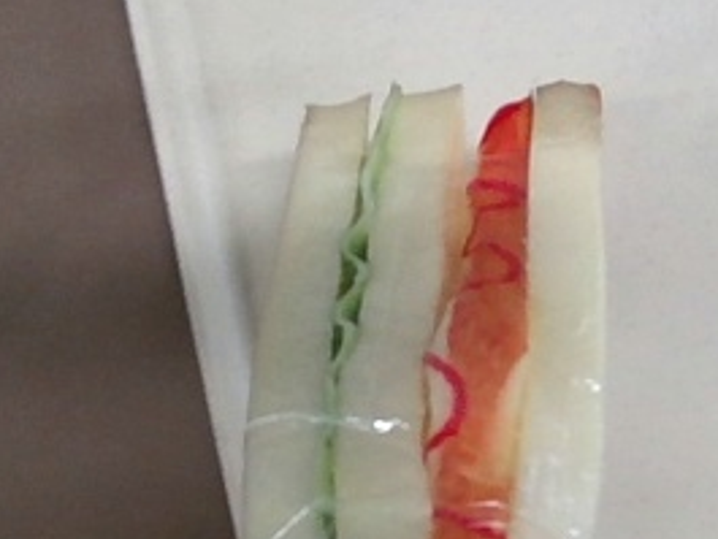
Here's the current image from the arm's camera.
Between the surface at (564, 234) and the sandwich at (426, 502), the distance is 4.6 cm.
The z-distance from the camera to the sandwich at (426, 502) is 13.3 cm.
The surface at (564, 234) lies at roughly 15.3 cm from the camera.
